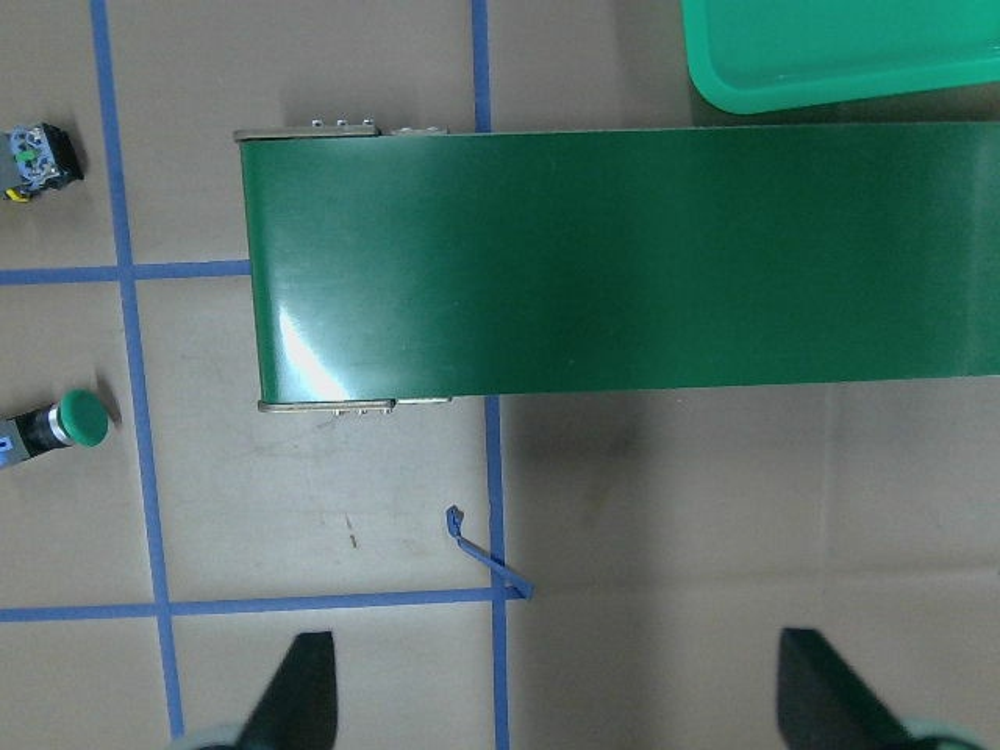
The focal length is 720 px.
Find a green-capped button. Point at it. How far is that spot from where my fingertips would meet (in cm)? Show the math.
Where the fingertips would meet: pixel (560, 637), depth ≈ 16.0 cm
Green-capped button: pixel (82, 413), depth ≈ 46.1 cm
Forward = object depth - fingertip depth = 46.1 - 16.0 = 30.1 cm
Right of the fingertips ≈ -28.3 cm
Down from the fingertips ≈ -3.4 cm
Straight-line distance = √(forward² + right² + down²) = √(30.1² + (-28.3)² + (-3.4)²) = 41.5 cm
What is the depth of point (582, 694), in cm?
53.8
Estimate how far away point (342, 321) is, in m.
0.42
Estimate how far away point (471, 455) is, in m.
0.51
